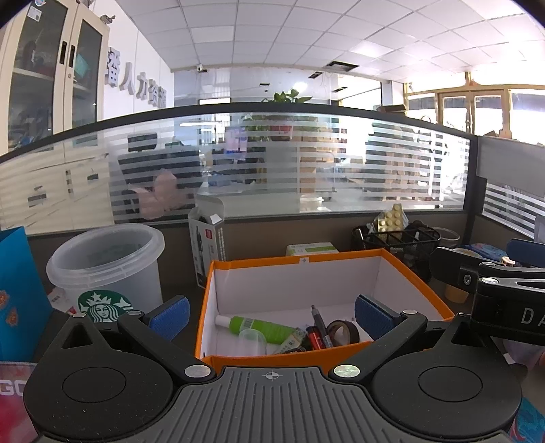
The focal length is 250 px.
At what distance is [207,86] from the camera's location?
419.8 centimetres

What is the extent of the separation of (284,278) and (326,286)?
0.076 m

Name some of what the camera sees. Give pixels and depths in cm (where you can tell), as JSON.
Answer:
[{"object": "tape roll", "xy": [343, 332], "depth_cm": 30.4}, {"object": "frosted-stripe glass partition", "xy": [273, 164]}, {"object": "blue bag", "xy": [19, 293]}]

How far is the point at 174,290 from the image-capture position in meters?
0.478

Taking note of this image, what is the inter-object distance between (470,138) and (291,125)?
0.510 m

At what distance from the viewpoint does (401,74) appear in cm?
382.6

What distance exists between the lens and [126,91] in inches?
80.52

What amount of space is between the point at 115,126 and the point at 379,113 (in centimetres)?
52.8

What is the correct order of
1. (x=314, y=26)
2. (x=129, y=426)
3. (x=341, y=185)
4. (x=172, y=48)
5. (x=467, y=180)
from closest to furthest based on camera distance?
1. (x=129, y=426)
2. (x=341, y=185)
3. (x=467, y=180)
4. (x=314, y=26)
5. (x=172, y=48)

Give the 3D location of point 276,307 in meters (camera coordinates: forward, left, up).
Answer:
(0.417, -0.004, -0.121)

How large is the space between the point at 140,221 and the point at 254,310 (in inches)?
11.17

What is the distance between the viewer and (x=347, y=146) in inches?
18.51

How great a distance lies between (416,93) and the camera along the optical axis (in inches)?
160.20

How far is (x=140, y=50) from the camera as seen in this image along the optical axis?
2.169 metres

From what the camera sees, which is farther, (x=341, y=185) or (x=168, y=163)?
(x=341, y=185)

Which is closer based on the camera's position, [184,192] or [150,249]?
[150,249]

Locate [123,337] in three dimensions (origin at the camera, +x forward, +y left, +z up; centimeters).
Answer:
(7.7, 5.5, -3.8)

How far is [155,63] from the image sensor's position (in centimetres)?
281.3
